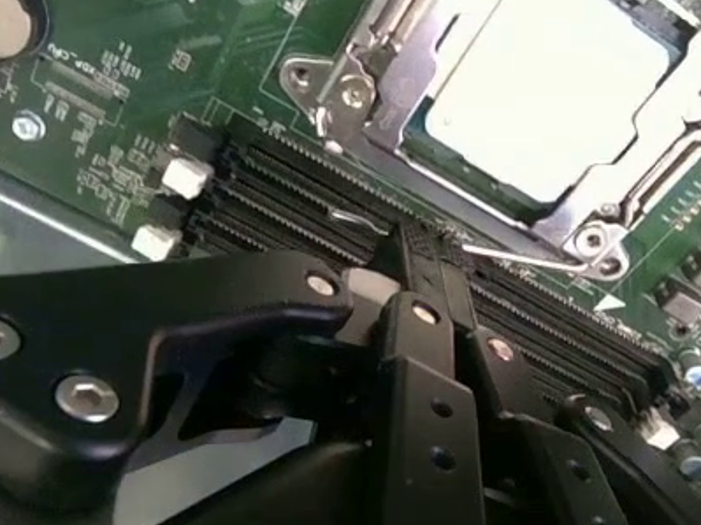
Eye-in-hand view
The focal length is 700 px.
[request] Along the viewing direction, how far away is the spot at (x=589, y=290)?
[reply] 189 millimetres
[request] Is the spot at (x=636, y=122) more in the foreground than the spot at (x=638, y=271)? Return a boolean.
[reply] true
[request] Give the depth of the spot at (x=65, y=195) relative to the camera.
[reply] 186 millimetres
[request] I'm wondering how far the spot at (x=65, y=195) is from the spot at (x=638, y=271).
[reply] 153 millimetres
[request] Camera-to-spot at (x=74, y=362) range?
[reply] 75 millimetres
[request] I want to know how far the spot at (x=636, y=122) is from the spot at (x=426, y=522).
[reply] 118 millimetres
